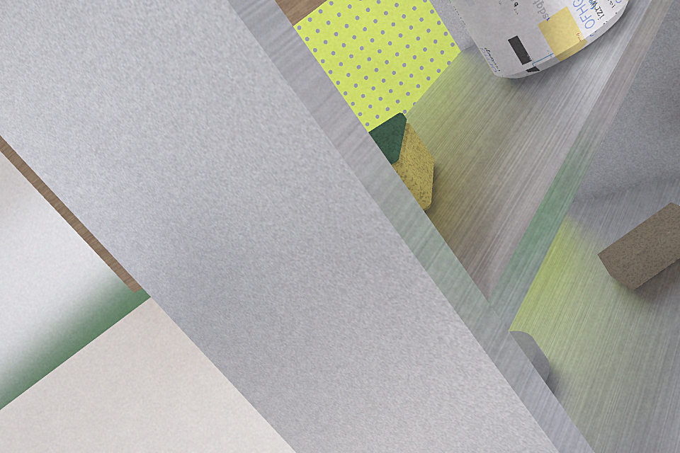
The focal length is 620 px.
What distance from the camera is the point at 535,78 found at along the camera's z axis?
357 mm

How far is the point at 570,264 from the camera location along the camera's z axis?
50.5 cm

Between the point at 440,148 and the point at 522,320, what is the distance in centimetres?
19.1

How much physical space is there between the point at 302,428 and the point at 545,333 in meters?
0.213

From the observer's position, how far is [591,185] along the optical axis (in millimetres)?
558

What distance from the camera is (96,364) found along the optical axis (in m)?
4.013

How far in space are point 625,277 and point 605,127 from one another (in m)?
0.187

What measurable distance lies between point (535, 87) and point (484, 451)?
0.202 meters

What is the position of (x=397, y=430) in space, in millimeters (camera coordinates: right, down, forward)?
(25, 89, 271)

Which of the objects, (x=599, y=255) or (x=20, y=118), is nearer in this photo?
(x=20, y=118)

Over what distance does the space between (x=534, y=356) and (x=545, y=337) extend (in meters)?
0.044

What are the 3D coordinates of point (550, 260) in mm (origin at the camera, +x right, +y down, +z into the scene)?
(179, 29, 526)

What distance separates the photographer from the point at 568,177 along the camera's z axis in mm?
252

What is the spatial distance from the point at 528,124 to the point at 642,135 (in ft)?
0.813

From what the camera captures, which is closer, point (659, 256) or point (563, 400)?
point (563, 400)

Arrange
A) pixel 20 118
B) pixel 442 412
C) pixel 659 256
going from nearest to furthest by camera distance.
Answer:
pixel 442 412 → pixel 20 118 → pixel 659 256

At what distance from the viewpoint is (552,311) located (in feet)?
1.548

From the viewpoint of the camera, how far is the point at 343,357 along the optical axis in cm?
25.3

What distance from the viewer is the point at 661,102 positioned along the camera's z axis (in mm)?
476

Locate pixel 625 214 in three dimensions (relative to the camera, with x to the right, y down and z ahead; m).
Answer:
(0.236, -0.010, 0.514)

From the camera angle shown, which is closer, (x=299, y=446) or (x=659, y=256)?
(x=299, y=446)

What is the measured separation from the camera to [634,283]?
0.432 meters

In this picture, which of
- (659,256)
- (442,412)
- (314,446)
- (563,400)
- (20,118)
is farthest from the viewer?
(659,256)
